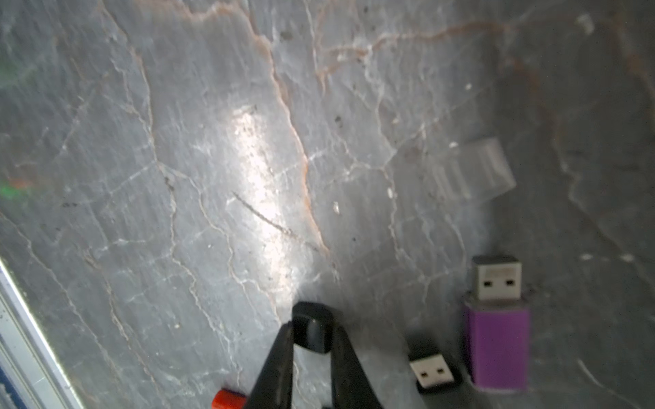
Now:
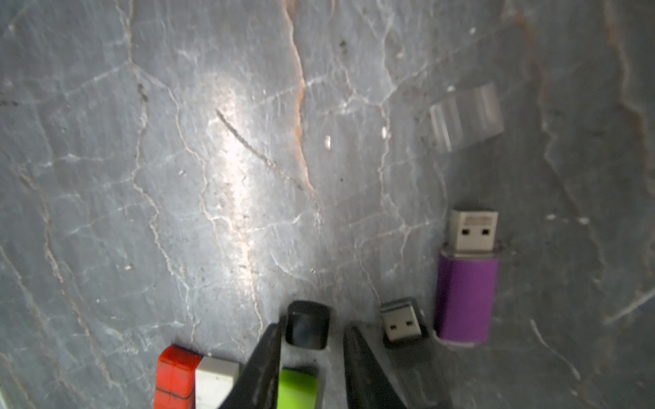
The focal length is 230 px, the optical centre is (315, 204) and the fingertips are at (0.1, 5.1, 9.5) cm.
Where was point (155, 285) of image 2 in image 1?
[201, 339]
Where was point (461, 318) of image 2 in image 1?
[494, 367]
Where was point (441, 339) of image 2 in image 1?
[476, 386]
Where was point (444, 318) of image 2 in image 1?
[476, 367]
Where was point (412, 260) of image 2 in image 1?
[436, 308]
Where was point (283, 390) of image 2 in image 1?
out of view
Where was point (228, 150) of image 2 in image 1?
[246, 223]
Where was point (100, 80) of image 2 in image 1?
[134, 178]
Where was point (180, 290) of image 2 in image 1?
[222, 343]
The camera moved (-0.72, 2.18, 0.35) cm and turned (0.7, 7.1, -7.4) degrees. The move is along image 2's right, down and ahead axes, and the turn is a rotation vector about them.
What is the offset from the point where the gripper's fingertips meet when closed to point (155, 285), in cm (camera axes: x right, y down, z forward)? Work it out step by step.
Match in image 1: (201, 339)
Lens distortion: small, but non-square pixels can throw off triangulation
Estimated depth ≈ 10.0 cm
Right of the camera ≈ -7.0 cm
Down from the camera ≈ 3.3 cm
From the fingertips = (right, down, depth) - fingertips = (-7.0, 3.3, 10.0) - (0.1, 5.1, 9.5) = (-7.1, -1.8, 0.5) cm
Between the fingers? no
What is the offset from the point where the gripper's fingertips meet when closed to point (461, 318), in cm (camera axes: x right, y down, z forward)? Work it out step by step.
Match in image 1: (494, 367)
Lens distortion: small
Corrected for the turn = (494, 367) rotated by (-0.7, -7.1, 7.4) degrees = (433, 377)
Shift in y = 377 - 318 = 59 px
Pixels from centre = 377 - 204 = 173 px
Depth = (focal length * move down - pixels from centre * move ahead) / shift = (230 * 2.18 - 173 * 0.35) / 59 = (501.4 - 60.55) / 59 = 440.85 / 59 = 7.5 cm
Right of the camera ≈ 4.8 cm
Down from the camera ≈ 3.5 cm
From the fingertips = (right, down, depth) - fingertips = (4.8, 3.5, 7.5) - (0.1, 5.1, 9.5) = (4.7, -1.6, -2.0) cm
Between the fingers? no
